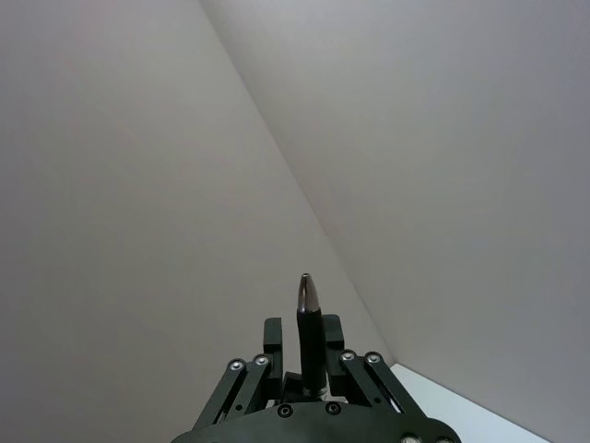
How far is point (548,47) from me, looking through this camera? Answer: ~23.2 cm
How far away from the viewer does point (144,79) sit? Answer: ~61.9 cm
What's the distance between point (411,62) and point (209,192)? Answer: ~42.4 cm
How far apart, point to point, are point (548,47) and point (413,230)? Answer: ~27.3 cm
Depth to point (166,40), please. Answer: ~63.7 cm
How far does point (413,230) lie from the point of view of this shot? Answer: ~47.6 cm
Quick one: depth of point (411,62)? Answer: ~33.8 cm
